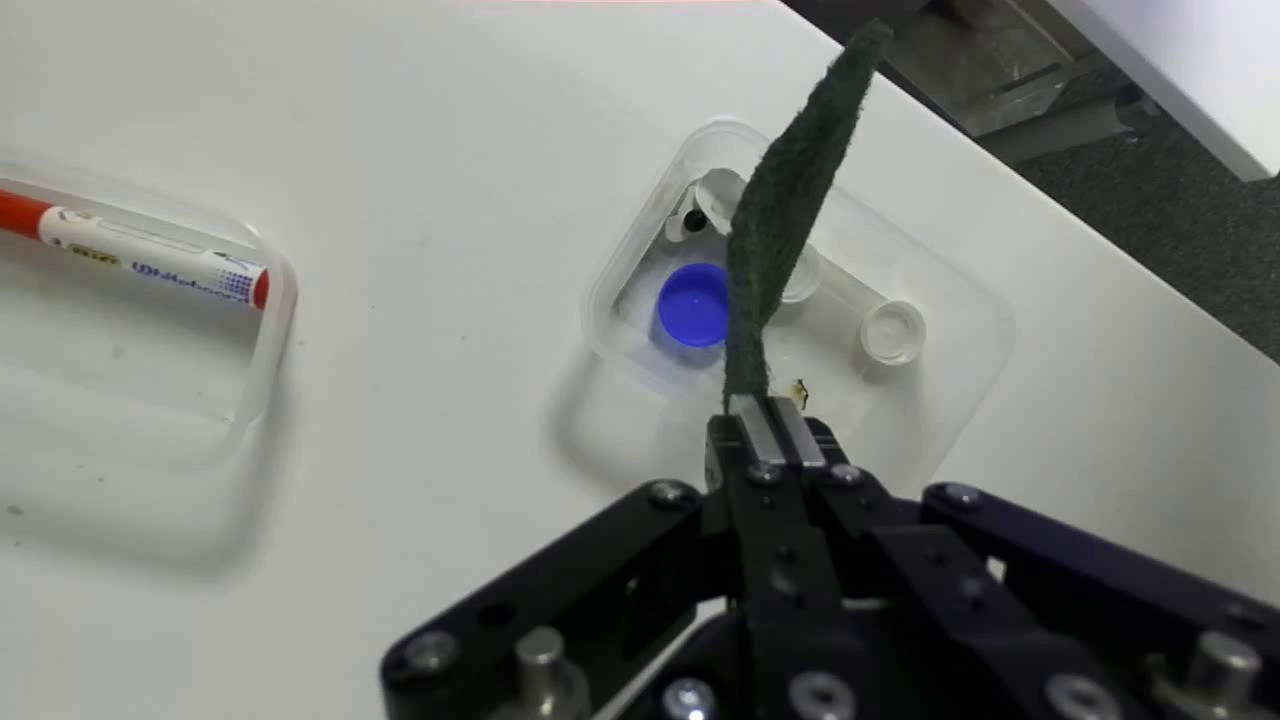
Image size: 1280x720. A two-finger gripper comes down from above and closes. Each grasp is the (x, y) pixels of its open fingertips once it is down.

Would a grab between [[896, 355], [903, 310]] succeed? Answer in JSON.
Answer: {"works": false, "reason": "too_narrow"}

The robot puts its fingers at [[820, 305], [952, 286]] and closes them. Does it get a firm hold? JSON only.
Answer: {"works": false, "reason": "slips"}

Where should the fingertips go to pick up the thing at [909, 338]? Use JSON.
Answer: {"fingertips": [[876, 383], [899, 279]]}

